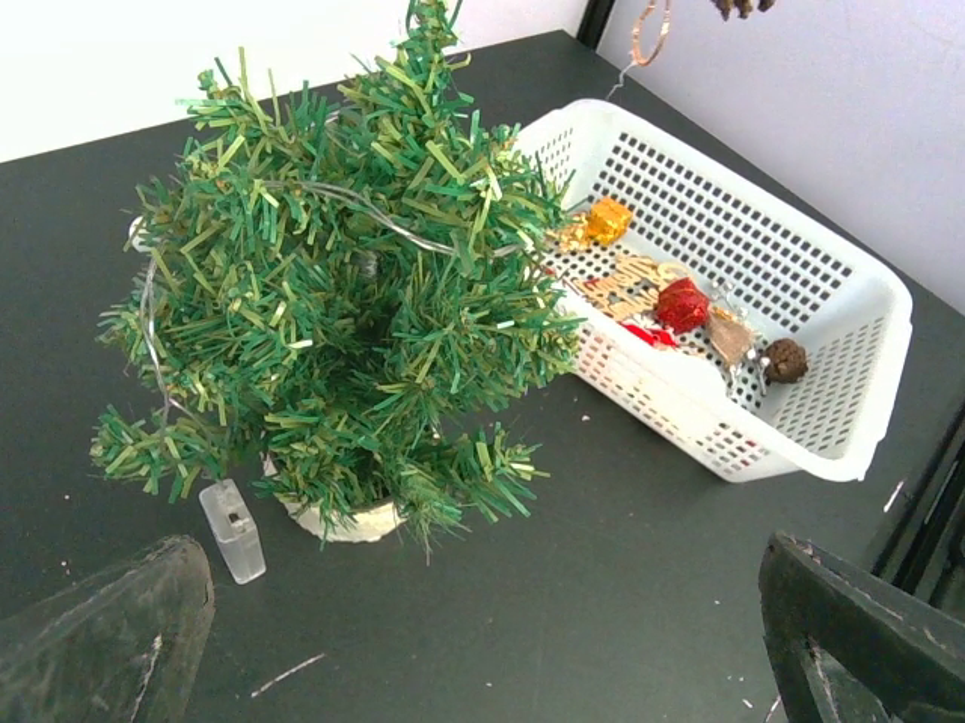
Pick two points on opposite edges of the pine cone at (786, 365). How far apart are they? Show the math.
True span ≈ 3.9 cm
Edge pixels: (784, 339), (788, 382)
Span in pixels = √((788 − 784)² + (382 − 339)²) = 43 px
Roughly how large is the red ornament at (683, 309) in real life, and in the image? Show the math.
True span ≈ 4.8 cm
Edge pixels: (663, 289), (700, 326)
Span in pixels = √((700 − 663)² + (326 − 289)²) = 52 px
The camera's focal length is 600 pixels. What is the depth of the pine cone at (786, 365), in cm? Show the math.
Distance = focal length × true span / span in pixels = 600 × 3.9 / 43 = 54.4 cm
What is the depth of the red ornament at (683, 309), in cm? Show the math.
Distance = focal length × true span / span in pixels = 600 × 4.8 / 52 = 55.4 cm
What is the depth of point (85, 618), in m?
0.067
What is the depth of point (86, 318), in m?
0.430
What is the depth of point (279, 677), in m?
0.329
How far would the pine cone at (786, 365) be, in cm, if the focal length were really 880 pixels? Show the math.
Distance = focal length × true span / span in pixels = 880 × 3.9 / 43 = 79.8 cm
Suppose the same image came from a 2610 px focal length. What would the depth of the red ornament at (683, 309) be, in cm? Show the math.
Distance = focal length × true span / span in pixels = 2610 × 4.8 / 52 = 240.9 cm
